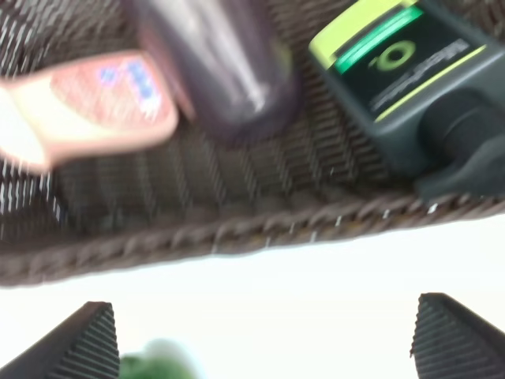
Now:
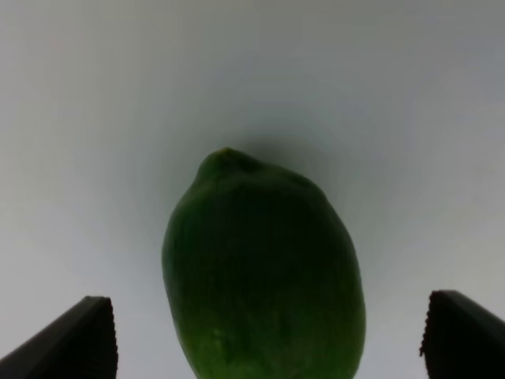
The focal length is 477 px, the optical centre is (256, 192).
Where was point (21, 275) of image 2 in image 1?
out of view
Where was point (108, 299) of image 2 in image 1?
on the gripper
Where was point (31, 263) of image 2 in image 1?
out of view
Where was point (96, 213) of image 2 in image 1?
out of view
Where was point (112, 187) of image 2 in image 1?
out of view
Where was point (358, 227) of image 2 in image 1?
out of view
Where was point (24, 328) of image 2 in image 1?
out of view
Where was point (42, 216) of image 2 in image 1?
out of view
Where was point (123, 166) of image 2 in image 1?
out of view
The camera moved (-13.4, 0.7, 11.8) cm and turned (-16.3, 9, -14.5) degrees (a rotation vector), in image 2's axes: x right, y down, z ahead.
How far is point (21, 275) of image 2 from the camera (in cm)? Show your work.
In image 1: out of view, so can't triangulate
Depth by eye: about 16.2 cm
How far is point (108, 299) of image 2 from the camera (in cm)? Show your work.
In image 1: it moves with the camera, so can't triangulate
Depth by eye: about 11.8 cm
